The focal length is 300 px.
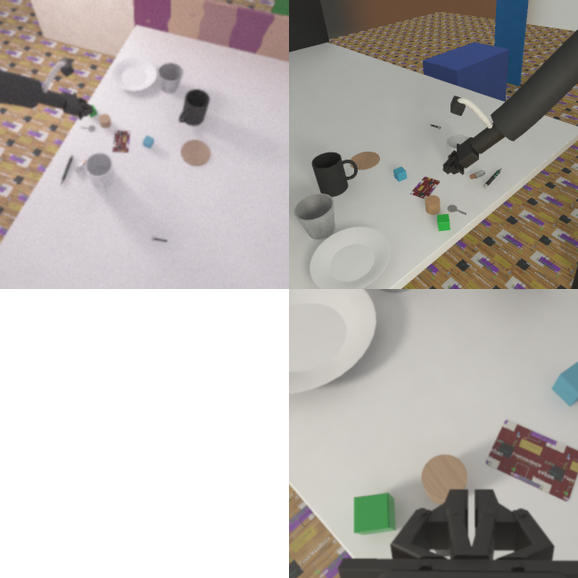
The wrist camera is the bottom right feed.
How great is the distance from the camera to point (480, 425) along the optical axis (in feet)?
1.00

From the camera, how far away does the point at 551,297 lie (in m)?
0.36

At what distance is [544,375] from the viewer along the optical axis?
1.058 feet

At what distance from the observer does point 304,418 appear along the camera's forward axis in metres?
0.32

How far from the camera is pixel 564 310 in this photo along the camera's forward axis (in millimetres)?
356

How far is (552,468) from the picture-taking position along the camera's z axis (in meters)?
0.28

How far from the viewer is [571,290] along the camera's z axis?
36.8cm

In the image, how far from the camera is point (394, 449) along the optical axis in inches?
11.88

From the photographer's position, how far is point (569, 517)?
26.4cm
